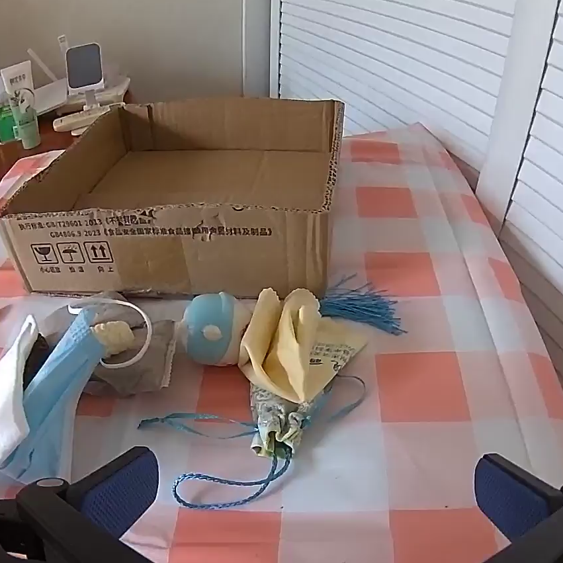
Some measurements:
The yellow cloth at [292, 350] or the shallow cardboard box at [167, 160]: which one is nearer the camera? yellow cloth
